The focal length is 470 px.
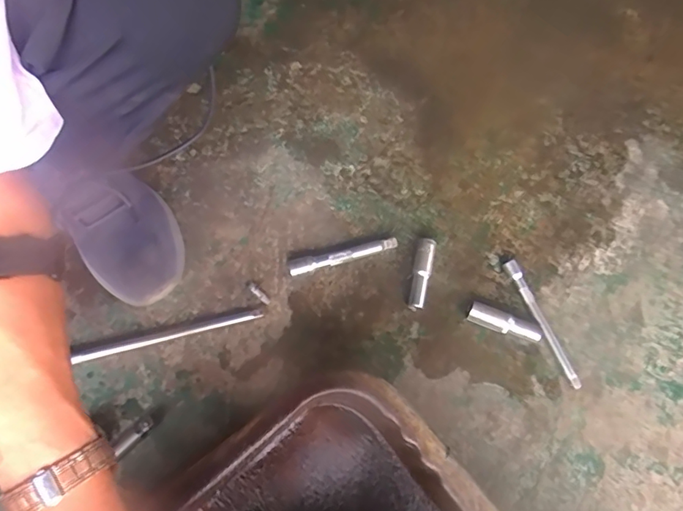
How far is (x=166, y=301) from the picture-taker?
0.519m

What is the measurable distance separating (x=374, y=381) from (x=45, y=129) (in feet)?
0.973

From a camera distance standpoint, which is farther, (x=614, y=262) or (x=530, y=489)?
(x=614, y=262)

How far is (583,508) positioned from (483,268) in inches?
10.28

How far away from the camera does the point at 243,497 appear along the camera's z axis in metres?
0.459

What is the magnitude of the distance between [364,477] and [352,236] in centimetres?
25.7

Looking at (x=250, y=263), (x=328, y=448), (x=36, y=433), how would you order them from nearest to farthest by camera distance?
(x=36, y=433) → (x=328, y=448) → (x=250, y=263)

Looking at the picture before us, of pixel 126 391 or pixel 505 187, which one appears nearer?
pixel 126 391

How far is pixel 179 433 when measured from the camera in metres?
0.474

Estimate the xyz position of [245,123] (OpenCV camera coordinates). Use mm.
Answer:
(-121, -165, 589)

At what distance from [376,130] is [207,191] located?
22.4 centimetres

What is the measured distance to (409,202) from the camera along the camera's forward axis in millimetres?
567

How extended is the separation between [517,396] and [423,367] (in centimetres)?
10.4

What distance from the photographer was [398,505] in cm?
45.8

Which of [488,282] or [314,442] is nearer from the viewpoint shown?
[314,442]

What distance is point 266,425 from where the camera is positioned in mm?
391

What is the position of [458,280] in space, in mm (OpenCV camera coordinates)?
(135, 28, 539)

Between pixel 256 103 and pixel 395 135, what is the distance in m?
0.183

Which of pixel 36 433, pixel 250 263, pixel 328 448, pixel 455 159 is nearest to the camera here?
pixel 36 433

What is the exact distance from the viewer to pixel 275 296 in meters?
0.523

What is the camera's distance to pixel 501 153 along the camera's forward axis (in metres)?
0.587

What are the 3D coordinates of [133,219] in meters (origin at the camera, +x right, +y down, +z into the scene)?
(-0.220, -0.038, 0.495)

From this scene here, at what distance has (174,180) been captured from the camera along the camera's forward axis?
1.842ft
